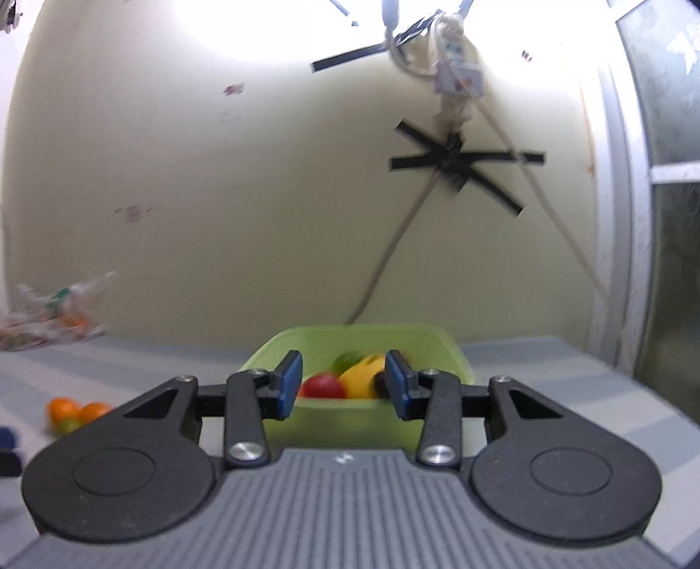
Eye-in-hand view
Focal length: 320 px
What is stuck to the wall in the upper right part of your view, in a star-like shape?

Strips of black tape

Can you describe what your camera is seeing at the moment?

I'm looking across a striped surface, with a green container holding colourful, fruit-like items just beyond my gripper. A few small orange and green round items and a crumpled plastic bag are off to the left. Behind them is a pale wall with cables and strips of black tape, and a framed glass panel stands on the right.

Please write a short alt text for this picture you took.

A robot gripper faces a green container of colourful, fruit-like items on a striped surface.

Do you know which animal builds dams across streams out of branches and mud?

The beaver

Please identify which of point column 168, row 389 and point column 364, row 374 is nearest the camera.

Point column 168, row 389

